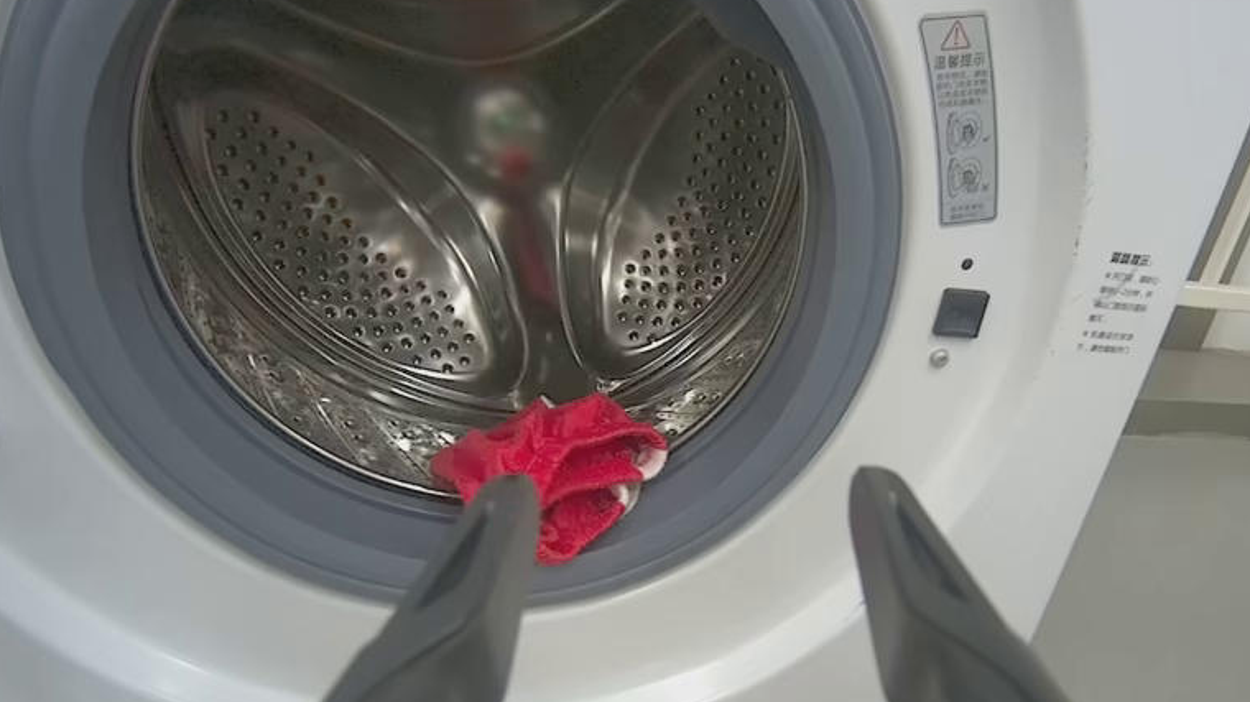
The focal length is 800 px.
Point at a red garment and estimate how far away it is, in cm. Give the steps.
Location: (584, 451)
Edge pixels: (507, 421), (620, 514)
Apparent size = √((620 − 507)² + (514 − 421)²) = 146 px
True size ≈ 7.1 cm
Distance from the camera = focal length × true size / apparent size = 800 × 7.1 / 146 = 38.9 cm
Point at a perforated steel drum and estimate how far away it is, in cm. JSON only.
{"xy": [467, 147], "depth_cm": 57.8}
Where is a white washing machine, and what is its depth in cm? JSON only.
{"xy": [285, 76], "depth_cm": 52.4}
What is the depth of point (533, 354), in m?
0.657
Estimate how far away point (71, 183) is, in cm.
25.9
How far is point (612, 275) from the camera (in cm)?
63.1
